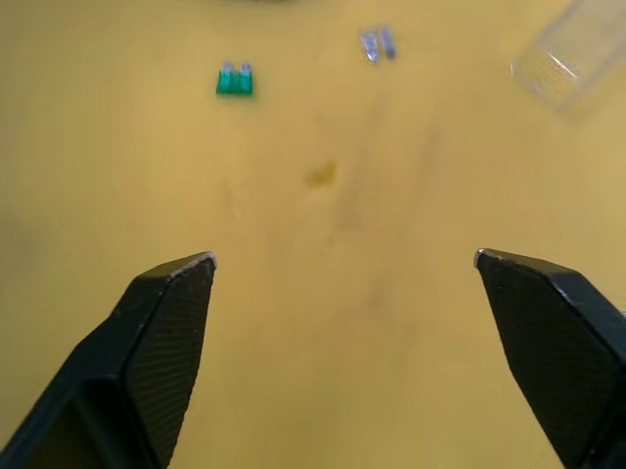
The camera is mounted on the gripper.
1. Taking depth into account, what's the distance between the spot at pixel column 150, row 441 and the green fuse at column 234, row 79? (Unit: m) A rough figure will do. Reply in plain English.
The vector from the spot at pixel column 150, row 441 to the green fuse at column 234, row 79 has a length of 0.19 meters.
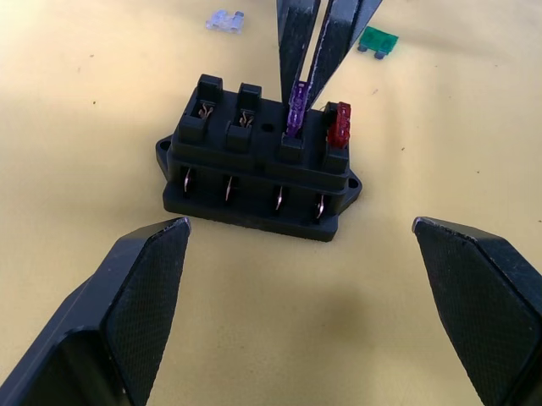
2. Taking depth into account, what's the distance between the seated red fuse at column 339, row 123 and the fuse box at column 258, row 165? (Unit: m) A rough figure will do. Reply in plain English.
The vector from the seated red fuse at column 339, row 123 to the fuse box at column 258, row 165 has a length of 0.03 meters.
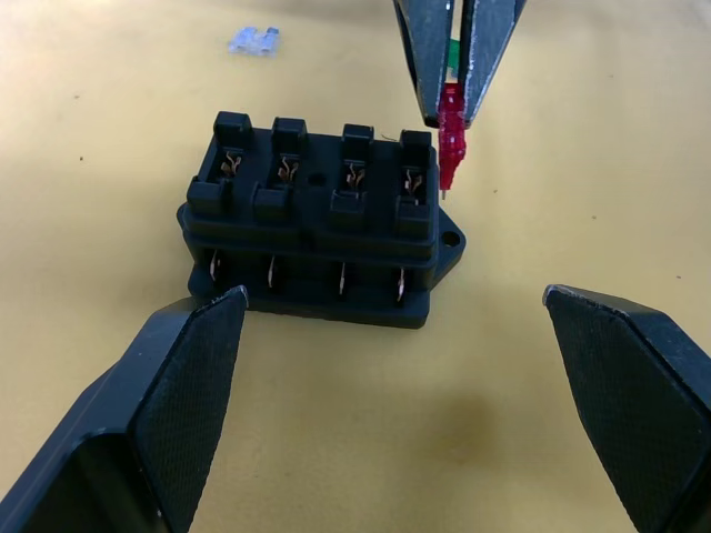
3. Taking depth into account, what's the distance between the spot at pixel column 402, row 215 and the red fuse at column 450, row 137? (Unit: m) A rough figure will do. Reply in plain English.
The vector from the spot at pixel column 402, row 215 to the red fuse at column 450, row 137 has a length of 0.02 meters.
